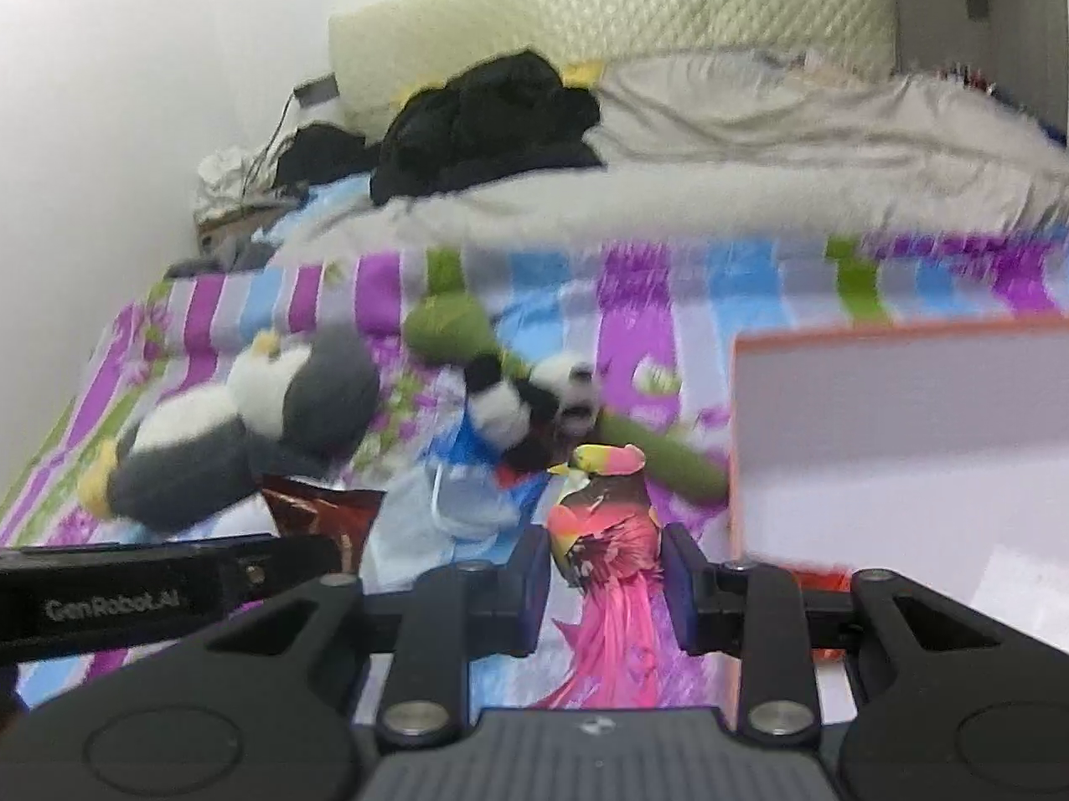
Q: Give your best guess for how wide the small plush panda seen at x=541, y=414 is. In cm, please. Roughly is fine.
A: 10 centimeters.
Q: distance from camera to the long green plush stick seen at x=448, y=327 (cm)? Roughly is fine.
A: 65 centimeters.
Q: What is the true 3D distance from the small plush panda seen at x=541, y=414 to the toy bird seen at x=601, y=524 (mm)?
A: 329 millimeters.
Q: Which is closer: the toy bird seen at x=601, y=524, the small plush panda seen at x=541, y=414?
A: The toy bird.
